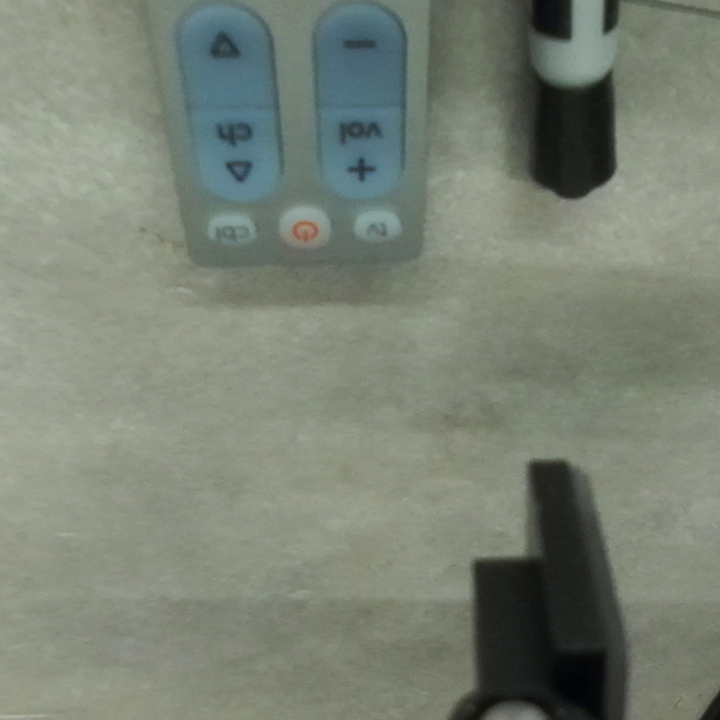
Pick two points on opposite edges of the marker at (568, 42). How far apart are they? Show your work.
Physical size ~ 1.6 cm
Edges: (530, 43), (616, 42)
Size in pixels = sqrt((616 - 530)**2 + (43 - 42)**2) = 86 px
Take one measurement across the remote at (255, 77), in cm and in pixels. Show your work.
Physical size ~ 4.6 cm
Edges: (159, 77), (426, 77)
Size in pixels = 426 - 159 = 267 px
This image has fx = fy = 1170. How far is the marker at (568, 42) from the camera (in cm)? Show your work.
Depth = focal length * physical size / size in pixels = 1170 * 1.6 / 86 = 21.8 cm
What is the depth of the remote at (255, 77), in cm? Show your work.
Depth = focal length * physical size / size in pixels = 1170 * 4.6 / 267 = 20.2 cm
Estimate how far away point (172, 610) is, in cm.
35.7
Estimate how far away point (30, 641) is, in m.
0.362
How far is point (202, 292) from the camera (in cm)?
26.3
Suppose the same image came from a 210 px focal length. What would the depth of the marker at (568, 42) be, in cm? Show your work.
Depth = focal length * physical size / size in pixels = 210 * 1.6 / 86 = 3.9 cm
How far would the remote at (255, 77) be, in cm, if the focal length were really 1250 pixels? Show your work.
Depth = focal length * physical size / size in pixels = 1250 * 4.6 / 267 = 21.5 cm
